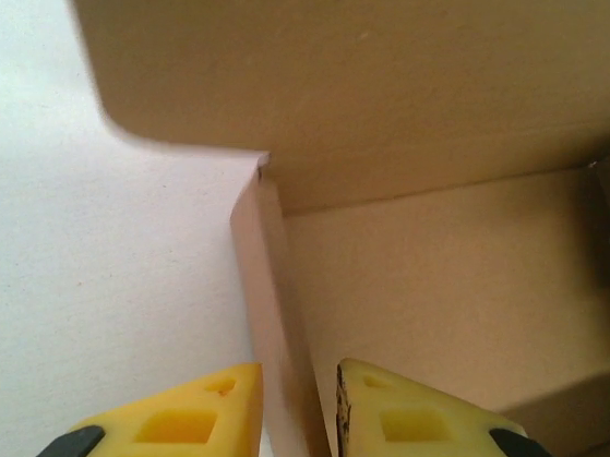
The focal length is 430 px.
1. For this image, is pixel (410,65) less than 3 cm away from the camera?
No.
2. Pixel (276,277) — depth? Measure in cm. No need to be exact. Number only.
8
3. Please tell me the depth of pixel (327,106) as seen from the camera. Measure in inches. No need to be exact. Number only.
3
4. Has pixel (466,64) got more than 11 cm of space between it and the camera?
No.
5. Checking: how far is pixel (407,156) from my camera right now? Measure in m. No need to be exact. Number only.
0.10
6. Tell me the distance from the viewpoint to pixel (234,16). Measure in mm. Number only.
44
